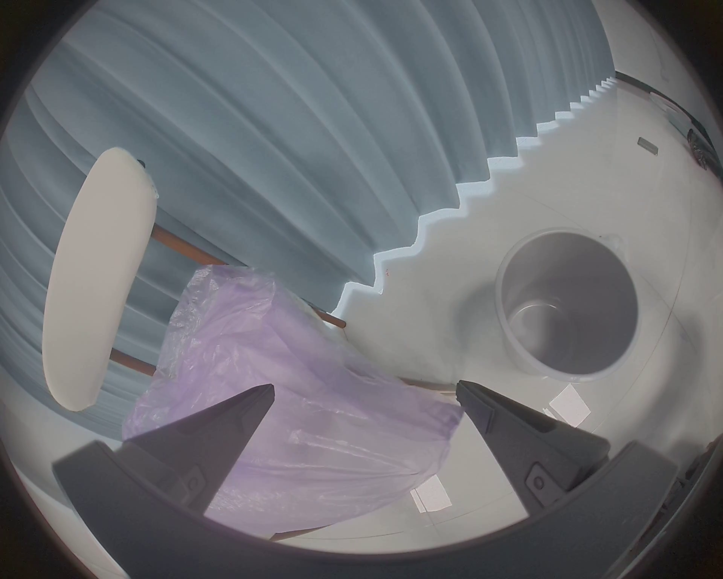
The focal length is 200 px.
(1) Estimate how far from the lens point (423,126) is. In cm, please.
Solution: 37.4
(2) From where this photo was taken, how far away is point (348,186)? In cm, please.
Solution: 44.7
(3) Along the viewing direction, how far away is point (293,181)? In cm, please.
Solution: 42.5
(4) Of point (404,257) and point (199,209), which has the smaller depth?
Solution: point (199,209)
